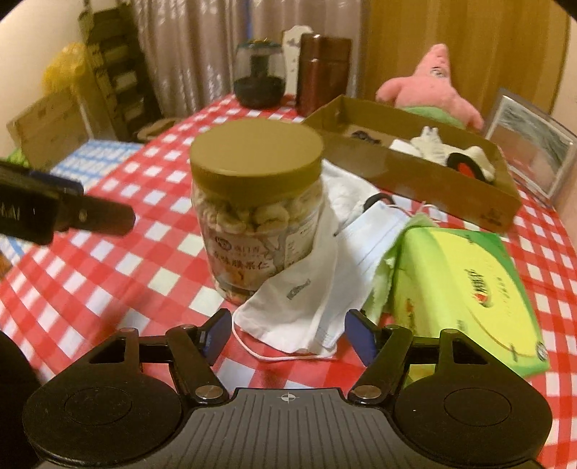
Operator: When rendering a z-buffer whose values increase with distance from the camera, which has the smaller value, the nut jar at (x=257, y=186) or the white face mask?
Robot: The nut jar.
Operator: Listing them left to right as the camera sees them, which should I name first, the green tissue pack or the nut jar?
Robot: The nut jar.
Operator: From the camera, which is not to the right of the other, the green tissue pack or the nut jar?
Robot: The nut jar.
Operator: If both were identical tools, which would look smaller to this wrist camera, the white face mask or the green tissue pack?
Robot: The white face mask.
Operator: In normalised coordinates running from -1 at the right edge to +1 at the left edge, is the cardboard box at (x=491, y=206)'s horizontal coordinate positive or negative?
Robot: Negative.
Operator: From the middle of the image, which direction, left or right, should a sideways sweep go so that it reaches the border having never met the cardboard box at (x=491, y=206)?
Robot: Left.
